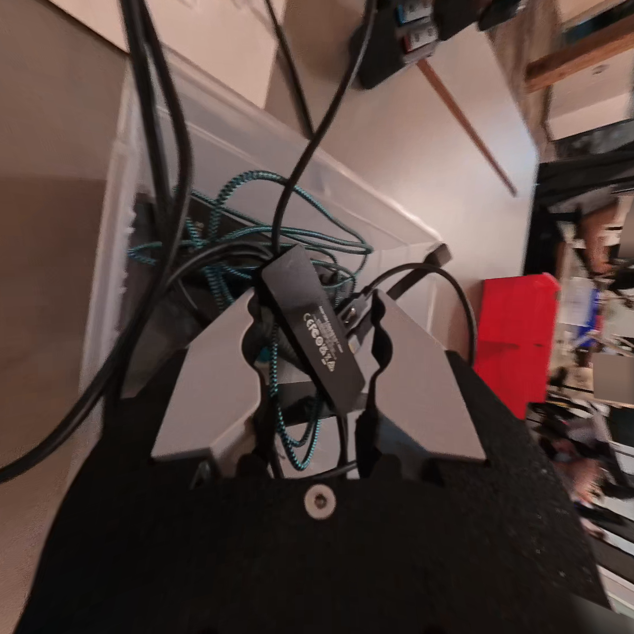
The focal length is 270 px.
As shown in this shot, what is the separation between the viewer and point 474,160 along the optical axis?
484 millimetres

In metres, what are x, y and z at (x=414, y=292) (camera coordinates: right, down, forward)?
(0.080, -0.020, 0.217)

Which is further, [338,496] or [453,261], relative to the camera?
[453,261]

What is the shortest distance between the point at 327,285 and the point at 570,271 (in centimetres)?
216.8

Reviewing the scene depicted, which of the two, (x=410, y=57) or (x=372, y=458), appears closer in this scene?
(x=372, y=458)

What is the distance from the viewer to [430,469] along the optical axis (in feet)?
0.202

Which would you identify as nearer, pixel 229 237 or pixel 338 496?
pixel 338 496

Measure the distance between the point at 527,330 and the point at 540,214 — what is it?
1893mm

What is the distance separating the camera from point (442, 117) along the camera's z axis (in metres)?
0.393

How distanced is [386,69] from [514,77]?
356.7cm

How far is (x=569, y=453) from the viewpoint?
0.569 metres

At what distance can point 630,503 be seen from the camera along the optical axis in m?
2.904

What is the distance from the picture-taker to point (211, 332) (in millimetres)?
99

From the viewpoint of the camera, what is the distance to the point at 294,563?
1.67 inches

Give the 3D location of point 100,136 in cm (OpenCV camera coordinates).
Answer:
(-12.2, -10.2, 15.0)

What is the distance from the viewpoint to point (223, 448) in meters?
0.064

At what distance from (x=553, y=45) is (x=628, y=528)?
200.23 inches
